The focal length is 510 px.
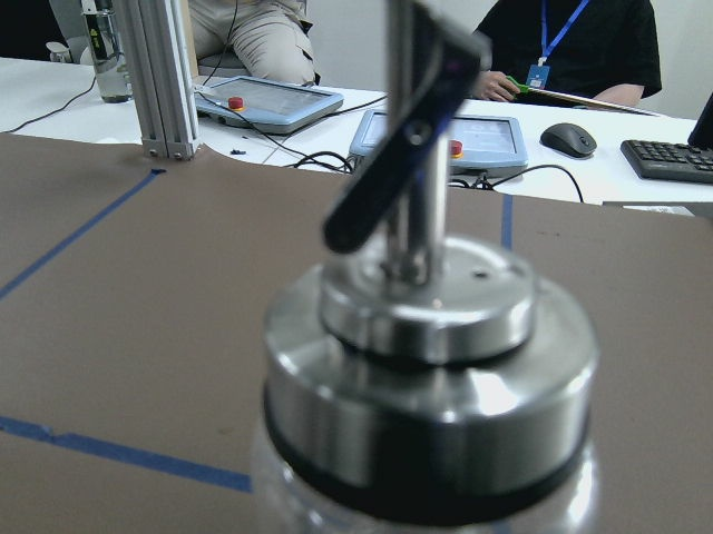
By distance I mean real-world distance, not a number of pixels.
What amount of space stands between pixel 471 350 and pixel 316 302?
0.178 ft

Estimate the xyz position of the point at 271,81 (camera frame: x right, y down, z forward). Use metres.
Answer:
(-0.197, -0.418, 1.171)

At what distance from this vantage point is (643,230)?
0.52 m

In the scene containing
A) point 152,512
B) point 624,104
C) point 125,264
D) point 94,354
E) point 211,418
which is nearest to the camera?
point 152,512

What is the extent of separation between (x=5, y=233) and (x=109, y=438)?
0.970 ft

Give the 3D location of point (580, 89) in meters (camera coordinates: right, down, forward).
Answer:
(0.663, -0.523, 1.529)

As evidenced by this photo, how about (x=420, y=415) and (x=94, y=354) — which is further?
(x=94, y=354)

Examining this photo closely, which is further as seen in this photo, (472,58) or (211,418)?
(211,418)

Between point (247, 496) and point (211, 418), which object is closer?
point (247, 496)

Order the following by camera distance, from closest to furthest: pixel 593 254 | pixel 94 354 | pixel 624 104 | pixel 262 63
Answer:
1. pixel 94 354
2. pixel 593 254
3. pixel 262 63
4. pixel 624 104

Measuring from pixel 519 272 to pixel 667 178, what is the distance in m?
0.85

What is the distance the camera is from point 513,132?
0.93 metres

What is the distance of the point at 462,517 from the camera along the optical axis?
0.15 metres

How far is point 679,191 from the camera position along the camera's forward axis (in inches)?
32.42

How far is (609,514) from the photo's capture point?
275 millimetres

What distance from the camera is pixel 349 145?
951 mm

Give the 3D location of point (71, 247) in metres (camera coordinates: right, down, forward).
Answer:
(-0.261, -0.016, 0.471)

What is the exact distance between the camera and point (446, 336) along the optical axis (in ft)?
0.47

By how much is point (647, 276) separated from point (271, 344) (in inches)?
16.18

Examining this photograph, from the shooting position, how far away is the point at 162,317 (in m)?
0.40

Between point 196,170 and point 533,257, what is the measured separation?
38.9cm

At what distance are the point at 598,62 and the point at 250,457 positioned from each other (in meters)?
1.59

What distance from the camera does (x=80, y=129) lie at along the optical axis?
0.99 meters
